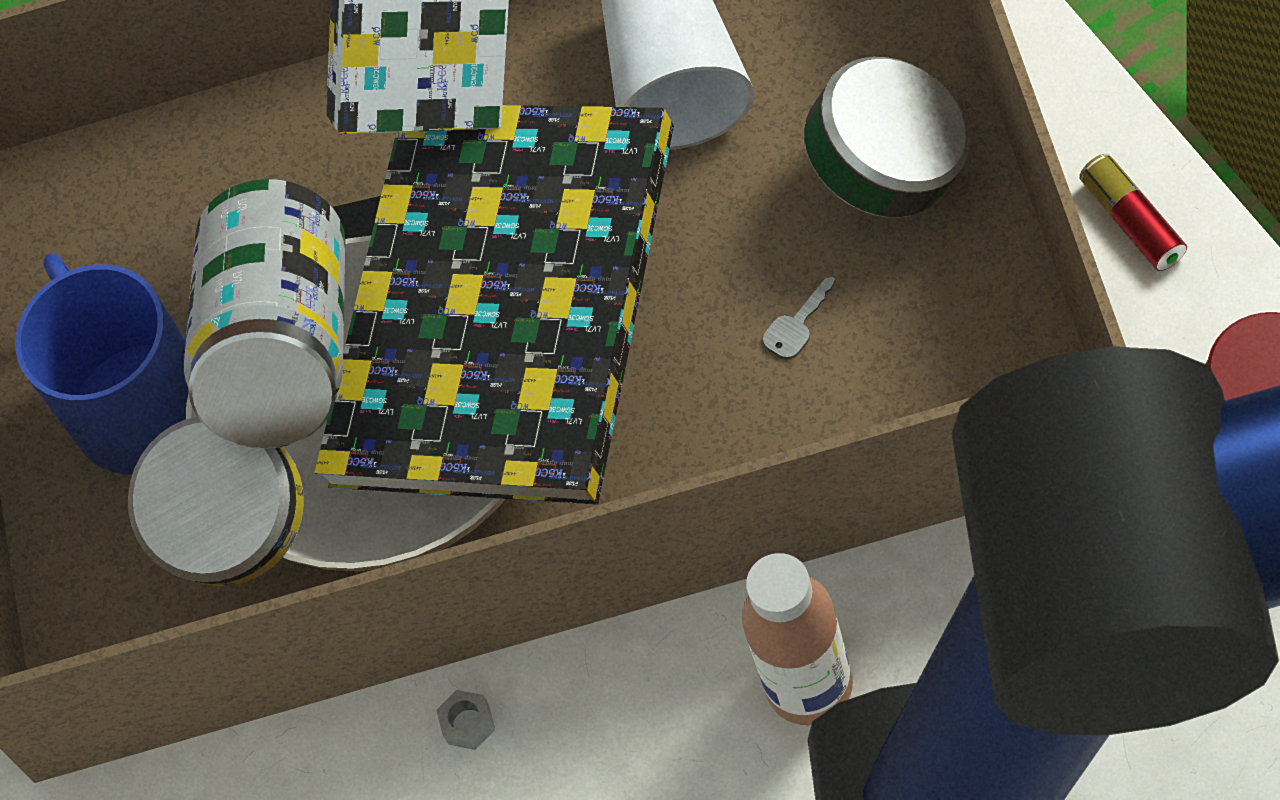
the bottle at pixel x=795, y=639 z-depth: 1.46 meters
the mug at pixel x=98, y=352 z distance from camera: 1.70 meters
depth at the point at x=13, y=1: 3.00 meters
the mug at pixel x=98, y=352–the key at pixel x=795, y=326 distance: 0.39 meters
estimated depth of the book at pixel x=499, y=306: 1.58 meters
3D distance between the bottle at pixel x=795, y=639 and the book at pixel x=499, y=306: 0.25 meters
